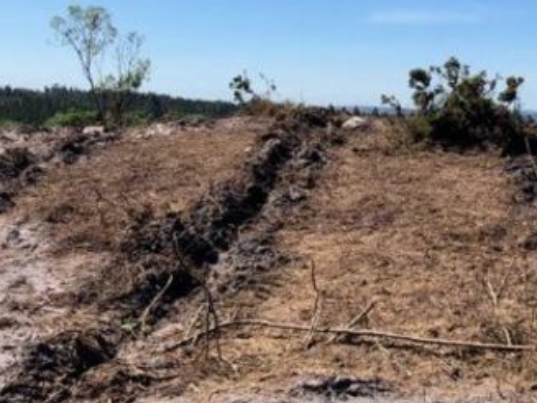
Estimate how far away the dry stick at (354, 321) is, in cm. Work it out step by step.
Endpoints: (332, 340), (375, 302)
Physical span: about 38.3 cm
Span in pixels = sqrt((375 - 332)^2 + (340 - 302)^2) = 57 px
Focal length: about 880 px
Distance from the camera = focal length * physical span / span in pixels = 880 * 38.3 / 57 = 591.3 cm
